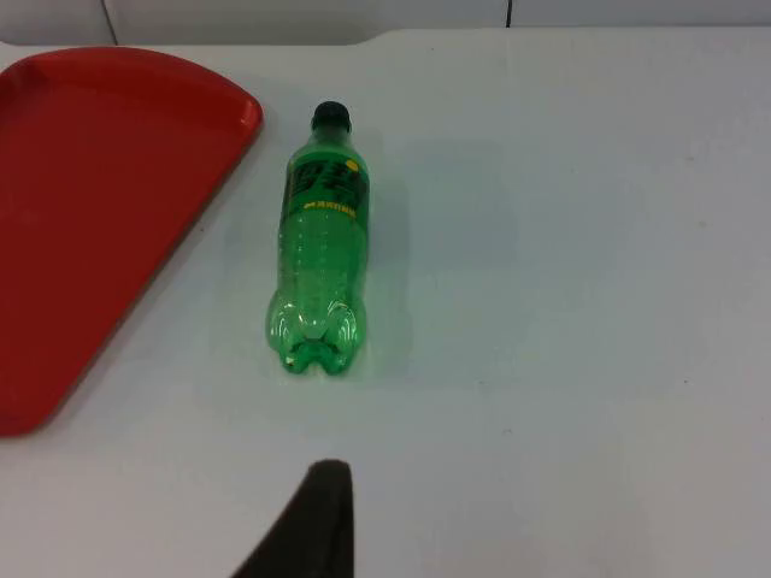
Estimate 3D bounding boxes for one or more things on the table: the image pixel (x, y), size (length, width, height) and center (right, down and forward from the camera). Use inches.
green plastic bottle: [316, 313]; [9.2, 2.3, 2.3]; [-1.6, -1.8, 20.4] in

